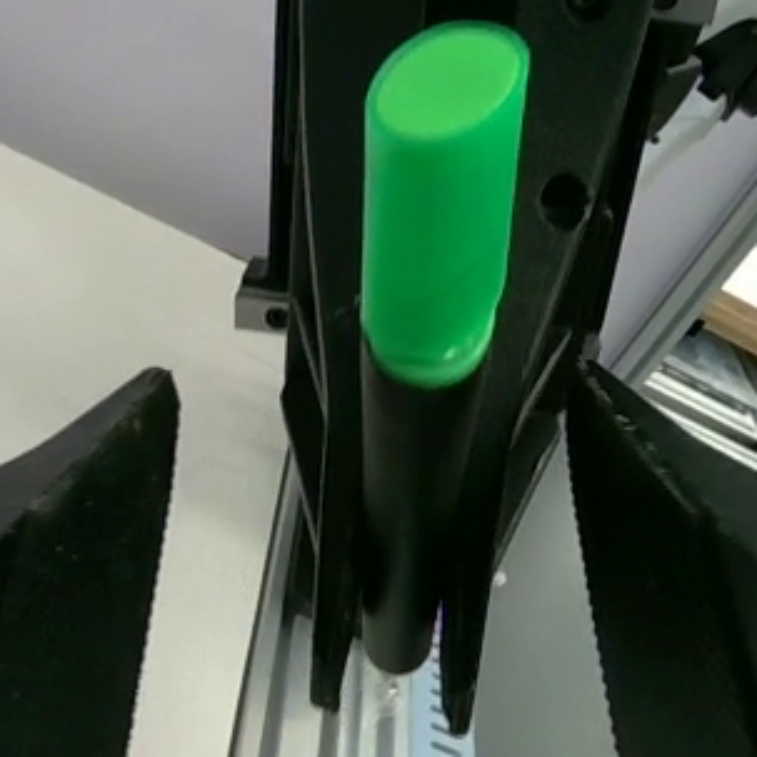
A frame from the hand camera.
From where the picture was taken, the bright green cap at pixel 443,136 is about 4 in away.
